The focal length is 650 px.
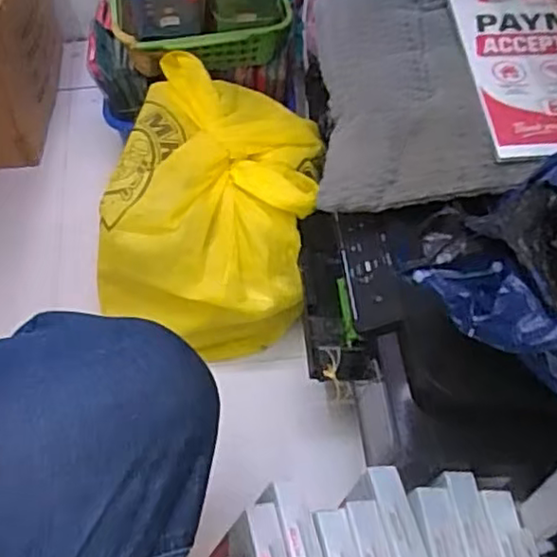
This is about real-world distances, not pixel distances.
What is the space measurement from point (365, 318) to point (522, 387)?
0.485ft

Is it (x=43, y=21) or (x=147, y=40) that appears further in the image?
(x=43, y=21)

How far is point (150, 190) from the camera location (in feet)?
2.434

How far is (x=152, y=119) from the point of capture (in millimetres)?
815

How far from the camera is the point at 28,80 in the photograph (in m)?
0.992

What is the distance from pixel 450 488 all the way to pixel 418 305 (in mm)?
156

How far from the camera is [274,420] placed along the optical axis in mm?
856

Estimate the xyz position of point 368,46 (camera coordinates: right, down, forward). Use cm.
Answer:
(10.6, -27.2, 75.2)

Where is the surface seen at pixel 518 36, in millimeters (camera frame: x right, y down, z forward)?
(261, -265, 714)

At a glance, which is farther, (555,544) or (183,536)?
(555,544)

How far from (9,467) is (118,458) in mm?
64

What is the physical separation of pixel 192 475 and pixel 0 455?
0.133 m

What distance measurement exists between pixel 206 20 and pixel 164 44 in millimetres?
71

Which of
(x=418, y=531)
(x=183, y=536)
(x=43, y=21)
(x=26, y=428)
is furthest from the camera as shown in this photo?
(x=43, y=21)

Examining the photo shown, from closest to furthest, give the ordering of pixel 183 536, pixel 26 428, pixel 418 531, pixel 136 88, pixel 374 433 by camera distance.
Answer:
1. pixel 26 428
2. pixel 183 536
3. pixel 418 531
4. pixel 374 433
5. pixel 136 88

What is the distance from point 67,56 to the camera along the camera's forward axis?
1252mm

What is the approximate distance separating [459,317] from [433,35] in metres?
0.403

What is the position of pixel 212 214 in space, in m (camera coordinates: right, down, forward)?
(-0.077, -0.075, 0.753)

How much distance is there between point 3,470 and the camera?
37.6 centimetres

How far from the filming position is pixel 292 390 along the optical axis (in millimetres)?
853

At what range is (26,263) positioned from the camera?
1.133 meters

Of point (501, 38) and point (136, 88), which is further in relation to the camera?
point (136, 88)

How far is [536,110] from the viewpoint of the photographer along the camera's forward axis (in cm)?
65.1
